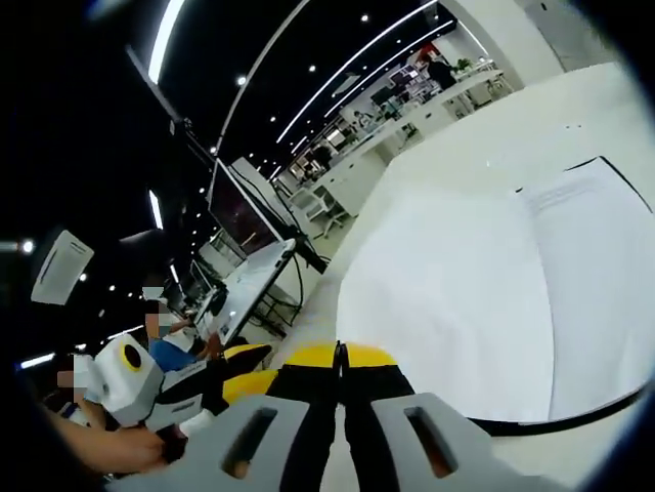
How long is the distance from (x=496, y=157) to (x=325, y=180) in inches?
110.02

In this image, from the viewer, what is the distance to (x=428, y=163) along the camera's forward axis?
602 mm

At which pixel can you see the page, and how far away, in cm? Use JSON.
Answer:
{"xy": [450, 297], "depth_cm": 22.3}

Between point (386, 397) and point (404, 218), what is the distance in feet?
1.426

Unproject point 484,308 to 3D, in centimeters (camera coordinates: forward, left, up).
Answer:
(17.6, -14.9, -5.7)

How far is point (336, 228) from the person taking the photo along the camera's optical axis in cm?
342.0

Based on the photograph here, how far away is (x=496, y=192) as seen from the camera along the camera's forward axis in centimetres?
27.8

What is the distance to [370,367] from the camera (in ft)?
0.276

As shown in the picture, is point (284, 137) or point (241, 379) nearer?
point (241, 379)

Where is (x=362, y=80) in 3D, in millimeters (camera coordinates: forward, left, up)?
(4602, -725, 4734)

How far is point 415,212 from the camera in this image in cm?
44.7

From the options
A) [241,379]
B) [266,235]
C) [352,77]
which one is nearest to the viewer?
[241,379]

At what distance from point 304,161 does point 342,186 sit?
272.4 cm

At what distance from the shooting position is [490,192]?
29.2 centimetres

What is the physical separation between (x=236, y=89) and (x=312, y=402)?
3.682 metres

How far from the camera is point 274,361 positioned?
410mm

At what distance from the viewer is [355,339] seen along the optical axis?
29.4 centimetres

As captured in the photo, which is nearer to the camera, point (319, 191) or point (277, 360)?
point (277, 360)
